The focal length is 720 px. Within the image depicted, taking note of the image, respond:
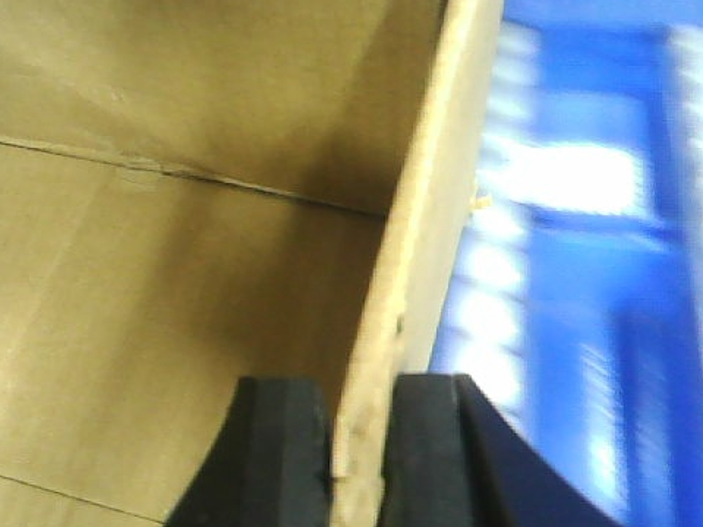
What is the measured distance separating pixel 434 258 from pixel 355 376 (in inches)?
2.73

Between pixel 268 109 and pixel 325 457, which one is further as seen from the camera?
pixel 268 109

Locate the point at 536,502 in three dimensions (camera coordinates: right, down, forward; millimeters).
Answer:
(21, 27, 83)

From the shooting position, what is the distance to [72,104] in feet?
1.075

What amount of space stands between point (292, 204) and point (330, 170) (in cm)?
3.5

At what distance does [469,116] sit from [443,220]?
32mm

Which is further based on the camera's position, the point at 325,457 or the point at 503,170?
the point at 503,170

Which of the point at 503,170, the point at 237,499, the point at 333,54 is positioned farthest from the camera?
the point at 503,170

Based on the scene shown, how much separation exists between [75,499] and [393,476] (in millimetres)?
236

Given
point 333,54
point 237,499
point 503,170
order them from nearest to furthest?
point 237,499 < point 333,54 < point 503,170

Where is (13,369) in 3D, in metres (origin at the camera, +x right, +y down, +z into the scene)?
(-0.140, 0.044, 0.305)

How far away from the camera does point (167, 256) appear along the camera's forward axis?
340 mm

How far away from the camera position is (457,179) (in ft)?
0.652

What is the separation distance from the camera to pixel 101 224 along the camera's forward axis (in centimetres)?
34.6

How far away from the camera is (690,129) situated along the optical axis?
0.420 m

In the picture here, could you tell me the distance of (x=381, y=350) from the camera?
11.1cm

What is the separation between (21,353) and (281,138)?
142mm

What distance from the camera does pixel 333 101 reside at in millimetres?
280

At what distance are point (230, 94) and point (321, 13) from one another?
6.6 cm

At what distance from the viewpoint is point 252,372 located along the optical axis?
0.317 m

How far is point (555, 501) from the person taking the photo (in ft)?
0.277

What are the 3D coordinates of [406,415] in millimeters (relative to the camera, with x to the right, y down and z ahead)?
(8, 22, 109)
